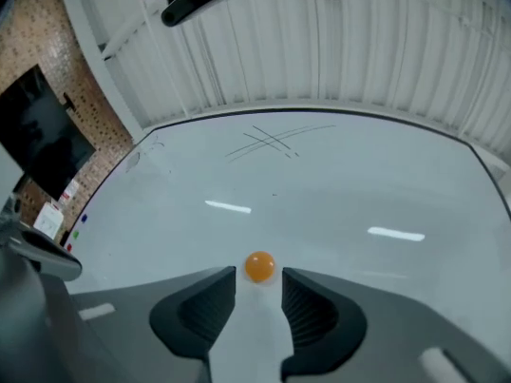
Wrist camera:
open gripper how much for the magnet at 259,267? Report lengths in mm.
29 millimetres
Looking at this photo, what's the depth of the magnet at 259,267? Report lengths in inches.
5.1 inches
